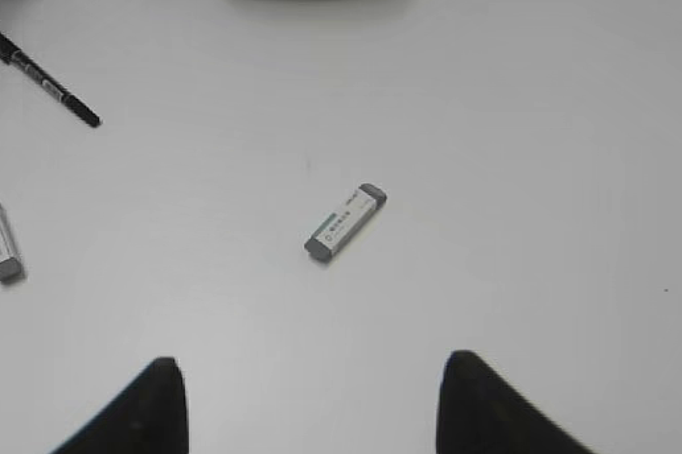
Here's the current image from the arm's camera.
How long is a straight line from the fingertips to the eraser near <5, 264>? 12.6 in
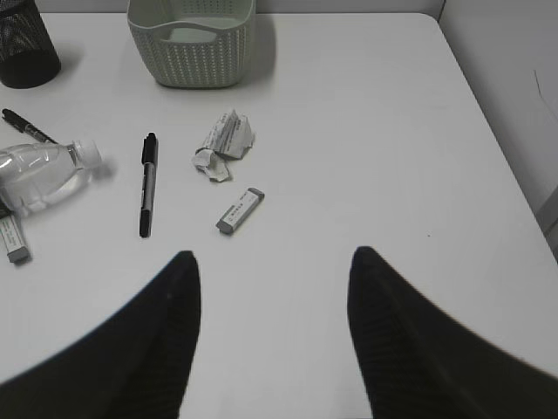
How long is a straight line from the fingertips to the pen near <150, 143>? 15.5 in
